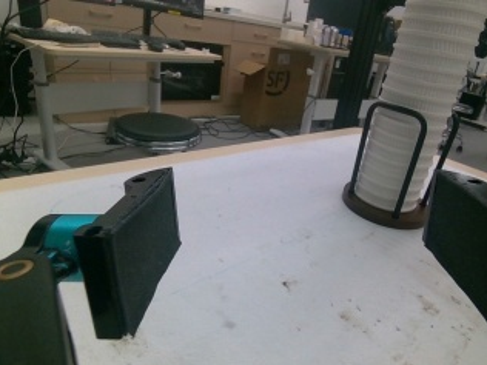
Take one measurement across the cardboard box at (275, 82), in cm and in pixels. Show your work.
Real size: about 60.9 cm
Edge pixels: (275, 48), (275, 127)
Size in the image = 127 - 48 = 79 px
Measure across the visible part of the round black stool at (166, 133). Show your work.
Real size: about 29.3 cm
Edge pixels: (113, 133), (199, 133)
Size in the image = 199 - 113 = 86 px
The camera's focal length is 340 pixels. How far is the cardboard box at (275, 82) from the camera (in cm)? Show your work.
Depth = focal length * real size / size in the image = 340 * 60.9 / 79 = 262.1 cm
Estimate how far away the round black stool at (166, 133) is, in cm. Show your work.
Depth = focal length * real size / size in the image = 340 * 29.3 / 86 = 115.8 cm
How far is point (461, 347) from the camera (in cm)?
23.3
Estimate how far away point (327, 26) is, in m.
2.212
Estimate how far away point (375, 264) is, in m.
0.306
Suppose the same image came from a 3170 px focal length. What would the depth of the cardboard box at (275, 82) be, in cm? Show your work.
Depth = focal length * real size / size in the image = 3170 * 60.9 / 79 = 2443.7 cm
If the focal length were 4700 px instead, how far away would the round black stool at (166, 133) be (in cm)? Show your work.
Depth = focal length * real size / size in the image = 4700 * 29.3 / 86 = 1601.3 cm
